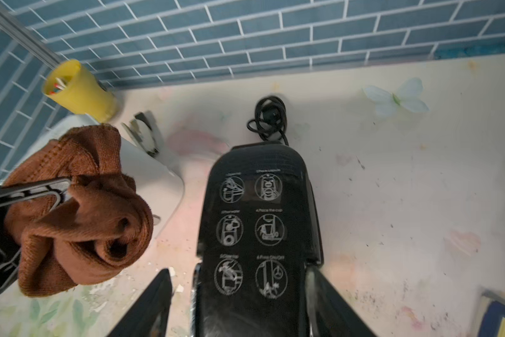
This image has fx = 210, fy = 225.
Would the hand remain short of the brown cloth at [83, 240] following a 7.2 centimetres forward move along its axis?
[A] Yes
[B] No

[B] No

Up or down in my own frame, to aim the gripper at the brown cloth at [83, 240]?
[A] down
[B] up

[A] down

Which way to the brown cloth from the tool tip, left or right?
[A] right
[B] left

[B] left

